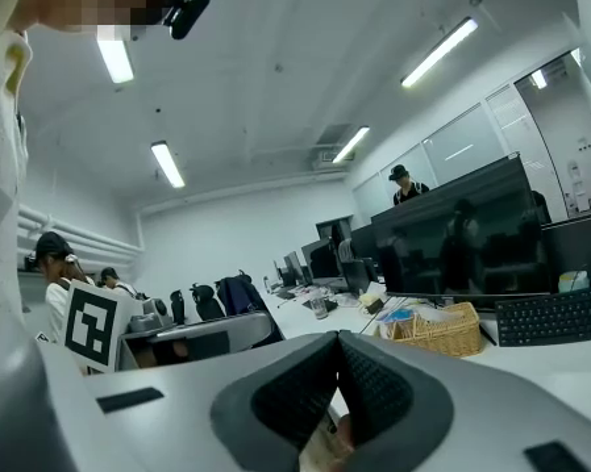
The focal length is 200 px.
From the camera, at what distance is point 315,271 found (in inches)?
64.11

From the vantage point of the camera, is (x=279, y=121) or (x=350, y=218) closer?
(x=279, y=121)

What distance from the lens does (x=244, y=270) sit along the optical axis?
4032 millimetres

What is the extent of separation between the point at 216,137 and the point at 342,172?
301.1cm

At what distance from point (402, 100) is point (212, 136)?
3.328 meters

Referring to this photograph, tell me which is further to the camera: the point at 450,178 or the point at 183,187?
the point at 183,187

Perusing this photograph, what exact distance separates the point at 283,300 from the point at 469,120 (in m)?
3.409

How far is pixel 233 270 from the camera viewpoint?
3.989 m

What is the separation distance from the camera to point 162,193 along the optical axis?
379.3 cm

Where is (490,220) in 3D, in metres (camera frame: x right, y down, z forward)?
(0.489, -0.040, 0.352)

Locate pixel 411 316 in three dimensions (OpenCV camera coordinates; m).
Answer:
(0.439, 0.322, 0.655)

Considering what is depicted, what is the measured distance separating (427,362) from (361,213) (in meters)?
5.064

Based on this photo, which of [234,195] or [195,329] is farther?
[234,195]

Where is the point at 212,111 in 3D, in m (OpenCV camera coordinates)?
(-1.274, -1.781, 2.607)

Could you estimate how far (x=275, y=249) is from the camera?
4268 mm

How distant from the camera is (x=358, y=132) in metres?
3.036

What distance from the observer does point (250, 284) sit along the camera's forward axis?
3.796ft

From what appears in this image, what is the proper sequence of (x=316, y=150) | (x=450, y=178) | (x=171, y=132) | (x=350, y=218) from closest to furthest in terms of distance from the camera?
(x=450, y=178), (x=171, y=132), (x=316, y=150), (x=350, y=218)

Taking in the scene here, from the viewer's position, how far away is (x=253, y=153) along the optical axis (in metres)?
3.860

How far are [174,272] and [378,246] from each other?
402.4 centimetres

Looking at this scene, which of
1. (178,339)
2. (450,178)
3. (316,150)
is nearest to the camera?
(178,339)

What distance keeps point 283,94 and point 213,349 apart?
3383mm

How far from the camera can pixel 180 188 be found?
3.935 m
